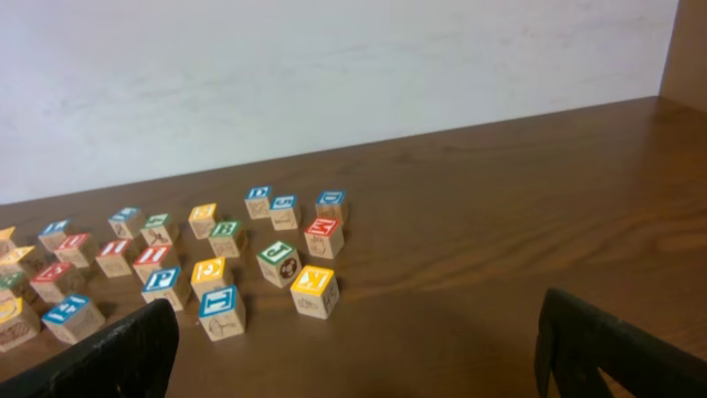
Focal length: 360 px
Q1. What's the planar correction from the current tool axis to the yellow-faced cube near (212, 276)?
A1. 12.9 centimeters left, then 13.4 centimeters down

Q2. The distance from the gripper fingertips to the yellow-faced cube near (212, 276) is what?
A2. 27.2 centimeters

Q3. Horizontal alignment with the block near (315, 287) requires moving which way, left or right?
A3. left

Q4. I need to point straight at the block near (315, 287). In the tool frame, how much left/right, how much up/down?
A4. 3.0 centimeters left, then 12.3 centimeters down

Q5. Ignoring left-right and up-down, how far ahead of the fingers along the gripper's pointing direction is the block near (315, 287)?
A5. 17.0 centimeters

